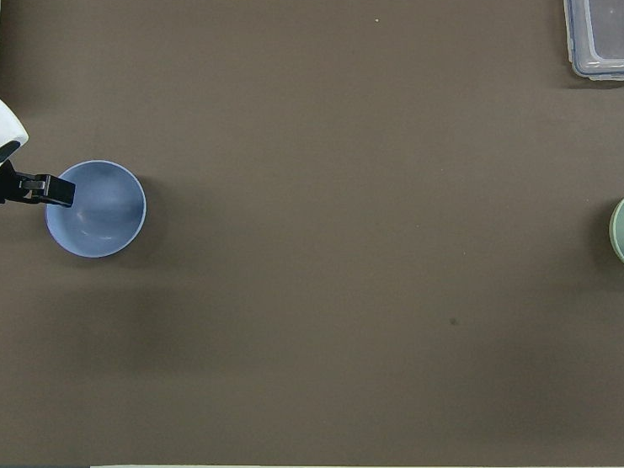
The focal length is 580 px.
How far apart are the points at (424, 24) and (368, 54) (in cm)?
9.8
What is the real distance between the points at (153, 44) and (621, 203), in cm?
73.5
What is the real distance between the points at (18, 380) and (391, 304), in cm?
54.0
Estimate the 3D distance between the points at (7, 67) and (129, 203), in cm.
28.7
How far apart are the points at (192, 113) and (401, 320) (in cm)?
43.8
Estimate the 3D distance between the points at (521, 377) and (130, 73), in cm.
73.2
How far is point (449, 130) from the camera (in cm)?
86.8
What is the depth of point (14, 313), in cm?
83.8
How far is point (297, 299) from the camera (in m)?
0.841
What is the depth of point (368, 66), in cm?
88.1
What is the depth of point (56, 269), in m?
0.841
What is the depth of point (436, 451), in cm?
81.4
